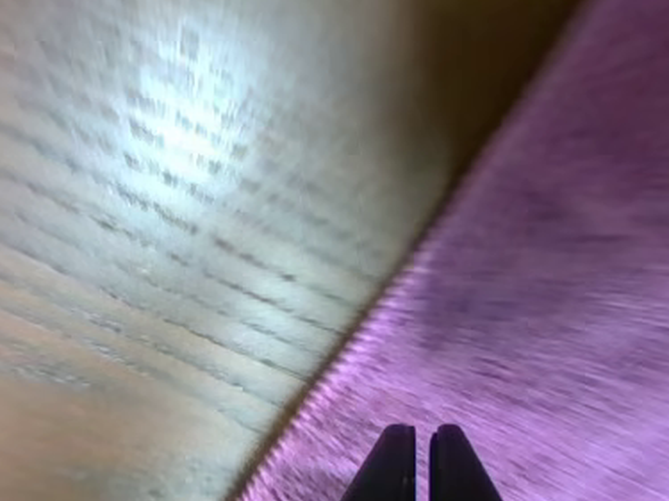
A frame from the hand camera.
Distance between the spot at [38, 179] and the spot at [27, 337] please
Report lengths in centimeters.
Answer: roughly 3.7cm
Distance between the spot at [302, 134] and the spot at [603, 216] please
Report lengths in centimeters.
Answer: roughly 5.4cm
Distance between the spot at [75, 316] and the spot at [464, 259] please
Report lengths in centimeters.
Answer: roughly 7.7cm
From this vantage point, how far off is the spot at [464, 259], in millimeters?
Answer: roughly 105mm
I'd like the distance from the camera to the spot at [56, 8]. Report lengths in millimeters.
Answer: roughly 92mm
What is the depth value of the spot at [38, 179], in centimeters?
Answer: roughly 10.7cm
